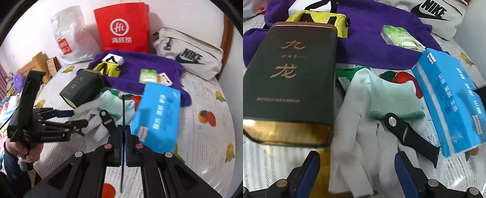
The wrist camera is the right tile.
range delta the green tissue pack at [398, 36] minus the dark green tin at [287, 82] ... 15 cm
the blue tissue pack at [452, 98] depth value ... 16 cm
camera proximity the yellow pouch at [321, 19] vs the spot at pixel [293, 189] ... The spot at pixel [293, 189]
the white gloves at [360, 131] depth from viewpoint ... 14 cm
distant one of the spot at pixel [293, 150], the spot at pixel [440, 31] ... The spot at pixel [440, 31]
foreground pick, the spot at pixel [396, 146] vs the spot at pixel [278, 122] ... The spot at pixel [278, 122]
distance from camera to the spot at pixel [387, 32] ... 25 cm
